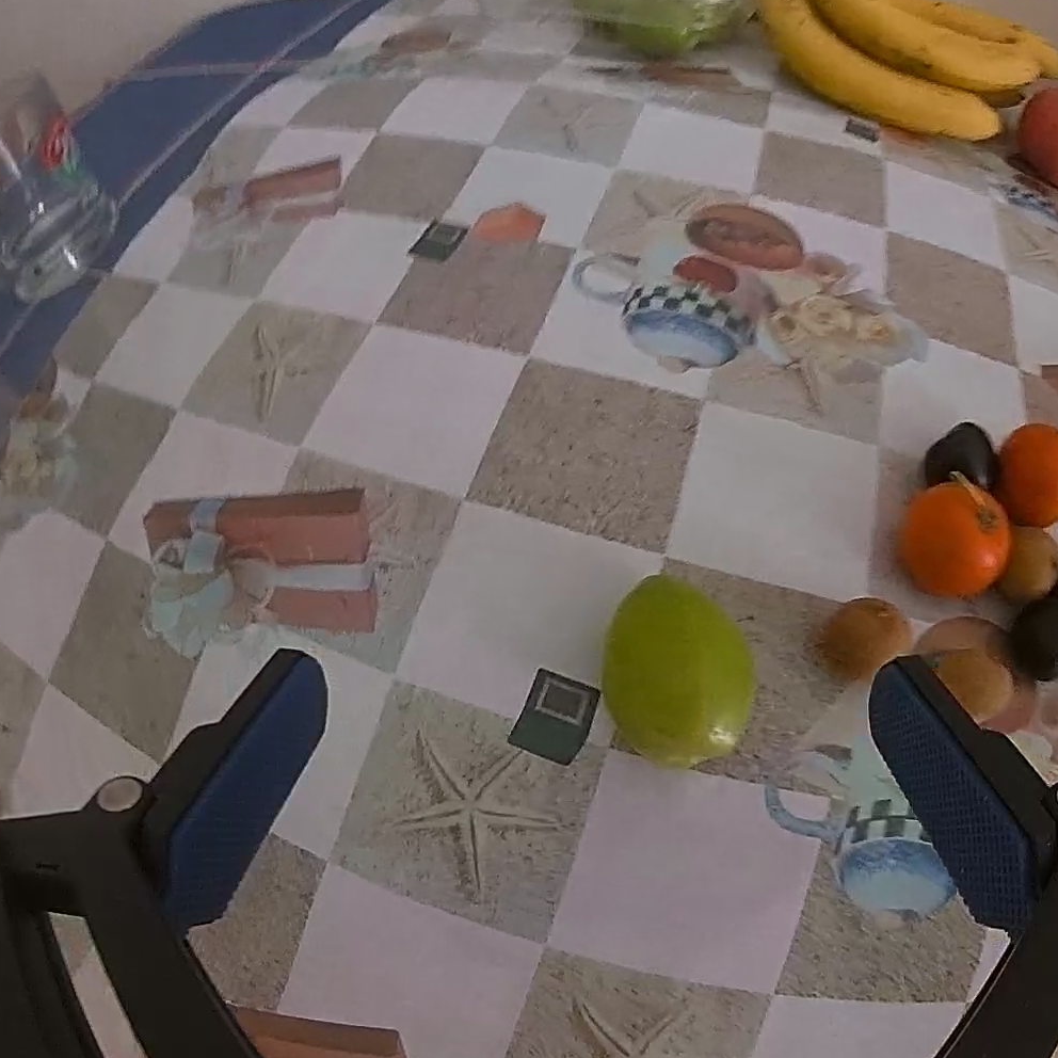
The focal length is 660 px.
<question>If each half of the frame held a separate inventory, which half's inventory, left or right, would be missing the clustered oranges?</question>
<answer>Left.</answer>
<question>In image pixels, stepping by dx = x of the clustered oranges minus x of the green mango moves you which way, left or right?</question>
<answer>Right.</answer>
